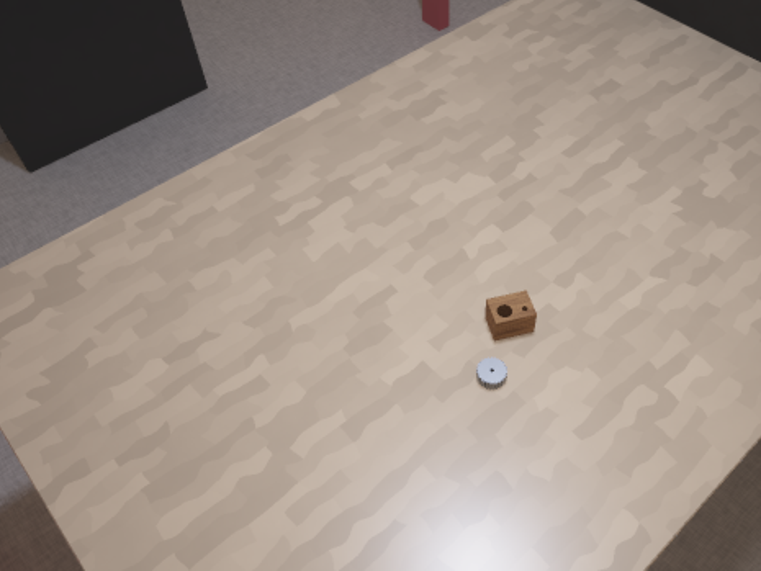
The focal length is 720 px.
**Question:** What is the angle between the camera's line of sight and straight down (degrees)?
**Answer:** 38 deg

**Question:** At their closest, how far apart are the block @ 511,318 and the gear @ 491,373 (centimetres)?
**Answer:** 4 cm

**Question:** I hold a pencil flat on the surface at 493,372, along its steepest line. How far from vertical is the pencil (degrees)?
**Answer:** 89 deg

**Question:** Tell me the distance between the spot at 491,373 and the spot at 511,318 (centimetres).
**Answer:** 9 cm

